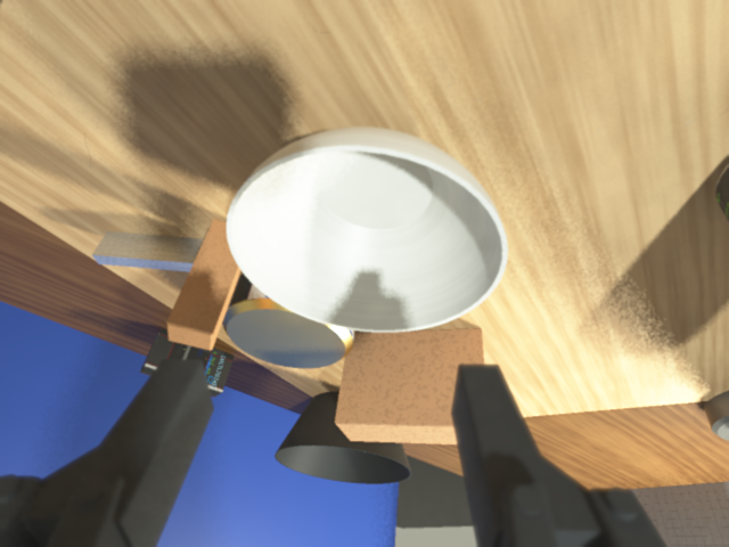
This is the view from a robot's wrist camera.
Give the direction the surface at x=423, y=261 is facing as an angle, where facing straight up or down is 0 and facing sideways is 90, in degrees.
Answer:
approx. 53°
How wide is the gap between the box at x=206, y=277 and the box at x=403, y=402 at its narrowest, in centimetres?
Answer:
approx. 10.7 cm
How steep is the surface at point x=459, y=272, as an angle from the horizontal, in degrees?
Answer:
approx. 64°
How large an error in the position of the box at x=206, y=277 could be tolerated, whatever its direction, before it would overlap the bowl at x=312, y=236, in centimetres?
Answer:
approx. 2.6 cm
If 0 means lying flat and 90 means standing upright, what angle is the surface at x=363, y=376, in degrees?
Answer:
approx. 90°
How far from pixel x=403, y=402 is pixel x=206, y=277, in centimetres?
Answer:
approx. 14.9 cm
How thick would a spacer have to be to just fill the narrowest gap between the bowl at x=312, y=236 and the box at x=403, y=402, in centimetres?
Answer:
approx. 8.4 cm
